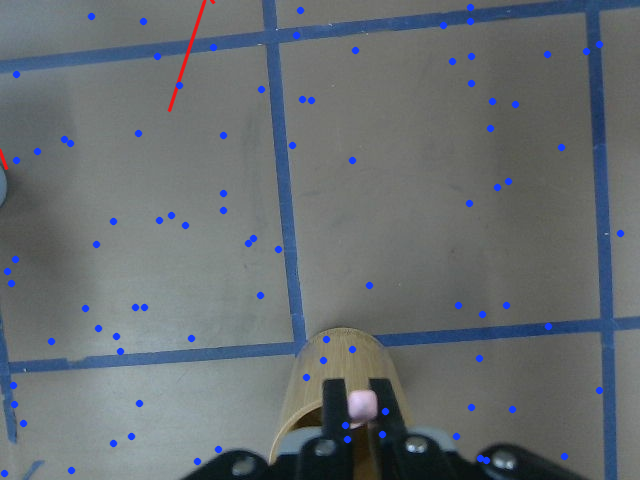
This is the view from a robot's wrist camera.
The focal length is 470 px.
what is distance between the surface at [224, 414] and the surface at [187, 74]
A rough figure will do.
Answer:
approx. 10 inches
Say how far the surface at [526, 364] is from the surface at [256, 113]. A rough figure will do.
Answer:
approx. 11 inches
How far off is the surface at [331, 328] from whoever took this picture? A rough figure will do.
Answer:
approx. 14 inches
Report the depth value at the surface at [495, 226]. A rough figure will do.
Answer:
approx. 14 inches
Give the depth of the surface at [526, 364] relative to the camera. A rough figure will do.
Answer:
approx. 14 inches
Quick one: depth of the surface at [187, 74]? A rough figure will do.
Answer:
approx. 14 inches
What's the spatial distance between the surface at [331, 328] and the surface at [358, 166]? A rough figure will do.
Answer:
approx. 5 inches
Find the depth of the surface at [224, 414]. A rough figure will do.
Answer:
approx. 15 inches
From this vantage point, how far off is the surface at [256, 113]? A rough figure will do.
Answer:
approx. 14 inches
